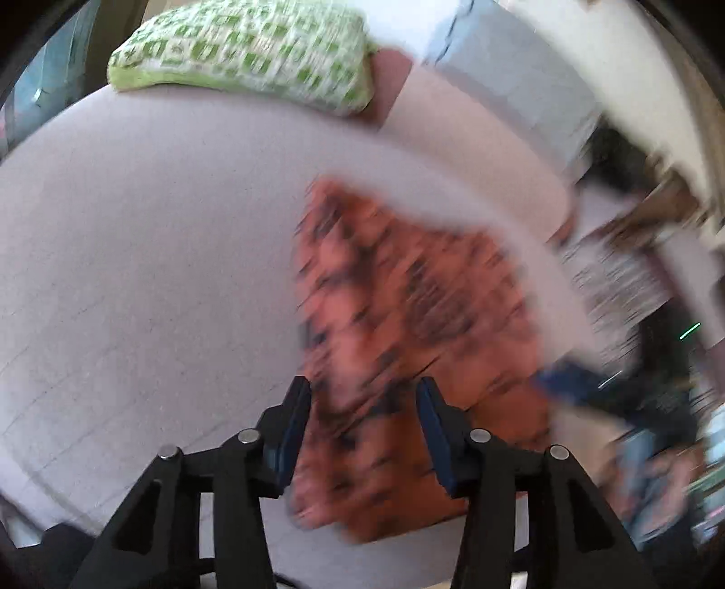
Estimate depth: the surface at <174, 284>. -> About 0.172 m
How much distance separates the camera from the surface at <213, 440>? -> About 0.136 m
Which is farther out, the surface at <305, 134> or the surface at <543, 181>? -> The surface at <543, 181>
How far is the surface at <254, 334> from me, looking through this camera? -> About 0.181 m
Compared with the surface at <297, 137>, is the surface at <160, 300> closer to the camera? Answer yes or no. -> Yes
